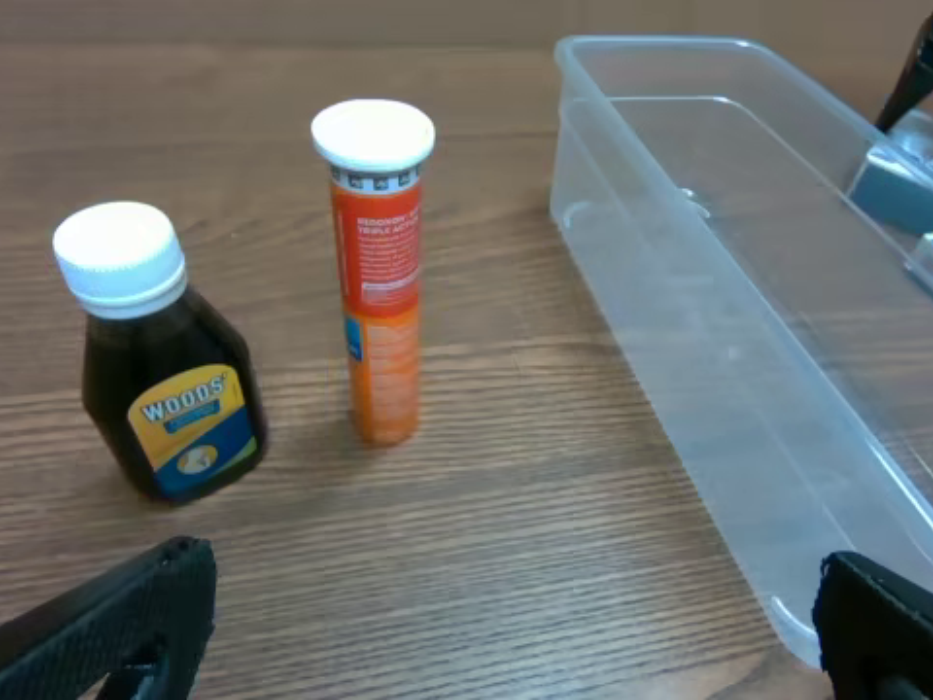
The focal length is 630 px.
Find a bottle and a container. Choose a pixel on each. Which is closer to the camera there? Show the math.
Bottle: pixel (172, 397), depth ≈ 19.9 cm
Container: pixel (712, 279), depth ≈ 23.0 cm
Comparison: 19.9 < 23.0
Closer: bottle
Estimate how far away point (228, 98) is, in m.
0.452
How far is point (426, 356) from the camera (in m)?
0.301
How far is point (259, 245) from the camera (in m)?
0.343
